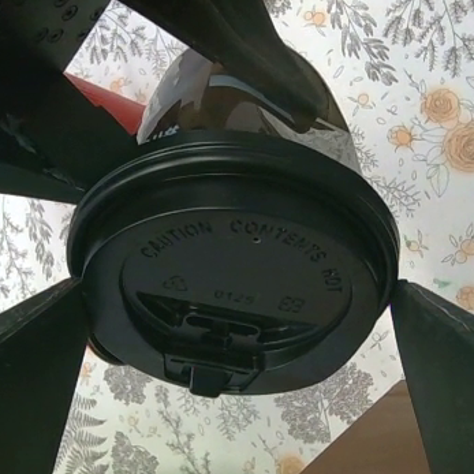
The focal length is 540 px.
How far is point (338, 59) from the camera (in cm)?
47.1
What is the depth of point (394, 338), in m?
0.432
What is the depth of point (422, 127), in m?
0.434
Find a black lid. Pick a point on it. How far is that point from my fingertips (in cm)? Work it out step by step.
Where the fingertips would meet: pixel (242, 293), depth ≈ 14.9 cm
Black lid: pixel (232, 254), depth ≈ 12.4 cm
Forward = object depth - fingertip depth = 12.4 - 14.9 = -2.5 cm
Right of the fingertips ≈ -0.2 cm
Down from the fingertips ≈ -1.2 cm
Straight-line distance = √(forward² + right² + down²) = √((-2.5)² + (-0.2)² + (-1.2)²) = 2.8 cm
